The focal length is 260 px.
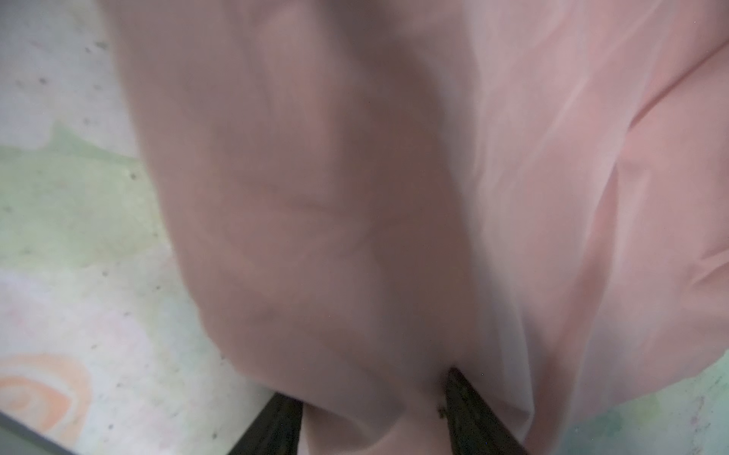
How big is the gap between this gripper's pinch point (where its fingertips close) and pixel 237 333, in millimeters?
48

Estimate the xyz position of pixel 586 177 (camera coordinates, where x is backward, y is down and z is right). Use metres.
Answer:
(-0.116, -0.025, 0.098)

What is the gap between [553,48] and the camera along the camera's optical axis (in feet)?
0.334

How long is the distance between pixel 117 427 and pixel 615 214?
0.700ft

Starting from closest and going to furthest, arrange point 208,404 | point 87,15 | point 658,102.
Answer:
point 87,15 → point 208,404 → point 658,102

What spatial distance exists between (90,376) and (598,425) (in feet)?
0.884

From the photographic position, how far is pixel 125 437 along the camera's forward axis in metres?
0.080

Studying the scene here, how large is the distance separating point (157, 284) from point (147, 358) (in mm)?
22

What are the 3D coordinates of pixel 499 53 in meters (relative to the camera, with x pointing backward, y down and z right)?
(-0.096, -0.064, 0.048)

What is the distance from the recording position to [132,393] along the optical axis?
3.08 inches

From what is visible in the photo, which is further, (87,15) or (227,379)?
(227,379)

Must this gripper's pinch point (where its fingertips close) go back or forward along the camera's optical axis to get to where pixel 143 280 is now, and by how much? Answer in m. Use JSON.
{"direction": "back", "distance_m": 0.020}

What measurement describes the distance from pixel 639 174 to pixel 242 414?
0.200 metres

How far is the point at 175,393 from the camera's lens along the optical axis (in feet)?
0.270

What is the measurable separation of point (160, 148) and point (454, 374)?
111mm

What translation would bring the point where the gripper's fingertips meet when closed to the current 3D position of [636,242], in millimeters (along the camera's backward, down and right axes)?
(-39, -47, 139)

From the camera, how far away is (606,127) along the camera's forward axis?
114 mm

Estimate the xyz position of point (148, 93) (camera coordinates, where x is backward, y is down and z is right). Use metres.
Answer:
(-0.068, -0.035, -0.059)

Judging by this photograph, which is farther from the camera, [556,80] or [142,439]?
[556,80]

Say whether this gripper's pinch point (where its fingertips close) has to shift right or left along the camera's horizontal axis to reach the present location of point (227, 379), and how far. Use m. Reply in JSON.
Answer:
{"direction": "left", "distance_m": 0.047}

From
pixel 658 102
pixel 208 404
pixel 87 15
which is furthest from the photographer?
pixel 658 102

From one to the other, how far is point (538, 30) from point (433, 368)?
12.9cm

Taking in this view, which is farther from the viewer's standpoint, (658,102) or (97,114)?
(658,102)

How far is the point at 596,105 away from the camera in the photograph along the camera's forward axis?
0.112 m

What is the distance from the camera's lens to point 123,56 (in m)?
0.065

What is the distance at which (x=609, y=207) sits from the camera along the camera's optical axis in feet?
0.409

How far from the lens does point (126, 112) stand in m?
0.067
